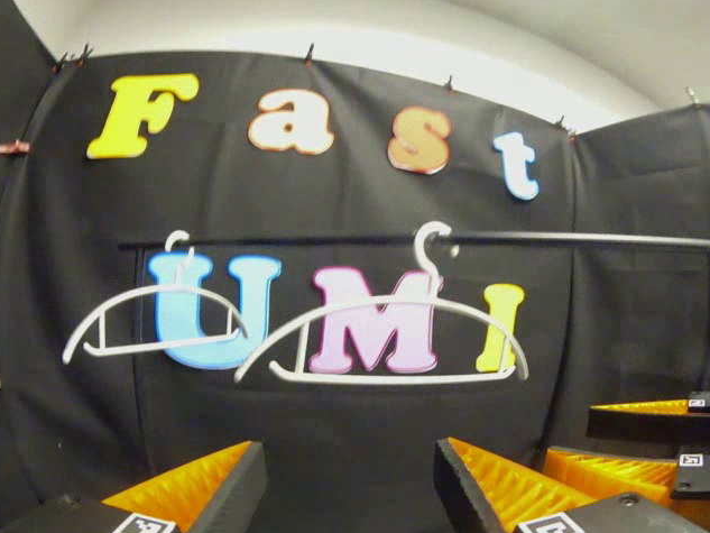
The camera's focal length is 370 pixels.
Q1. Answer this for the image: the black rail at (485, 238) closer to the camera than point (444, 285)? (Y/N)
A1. Y

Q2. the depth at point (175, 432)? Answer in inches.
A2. around 27.3 inches

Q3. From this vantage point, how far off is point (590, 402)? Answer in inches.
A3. around 30.7 inches

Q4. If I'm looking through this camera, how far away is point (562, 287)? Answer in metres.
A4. around 0.960 metres

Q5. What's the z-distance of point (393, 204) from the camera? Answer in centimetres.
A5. around 94.9 centimetres

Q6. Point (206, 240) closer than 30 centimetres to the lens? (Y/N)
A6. N

